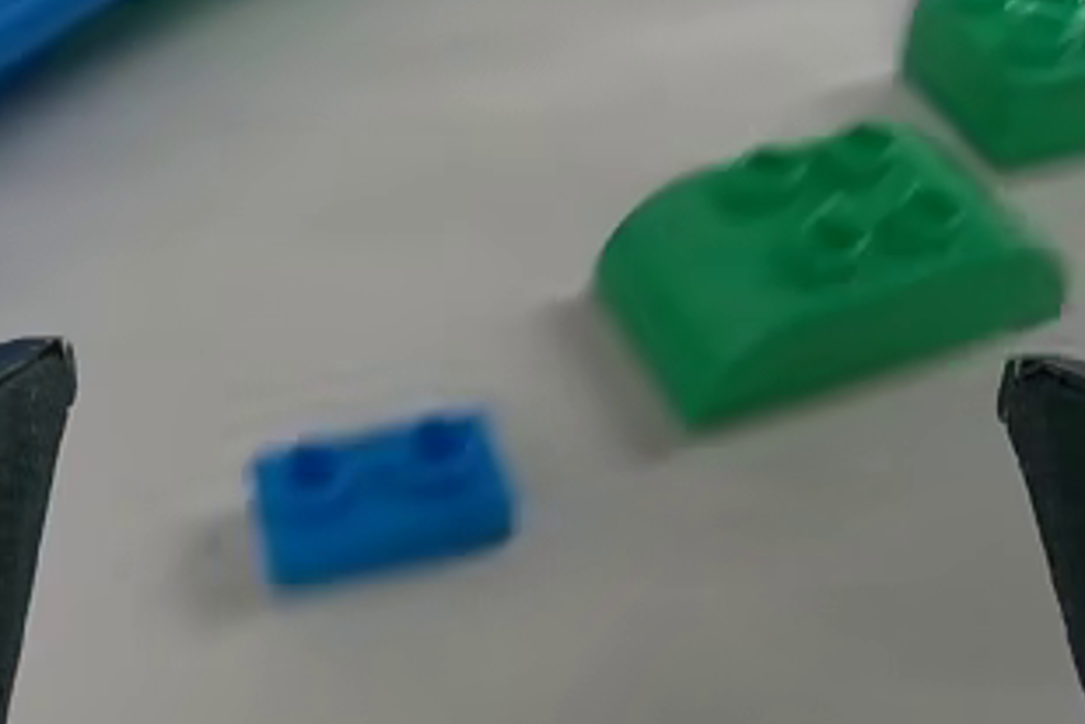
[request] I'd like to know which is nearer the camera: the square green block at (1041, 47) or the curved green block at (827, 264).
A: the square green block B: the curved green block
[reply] B: the curved green block
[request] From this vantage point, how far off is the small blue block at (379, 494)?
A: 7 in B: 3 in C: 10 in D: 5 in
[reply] A: 7 in
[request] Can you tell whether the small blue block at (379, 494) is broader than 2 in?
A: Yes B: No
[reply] B: No
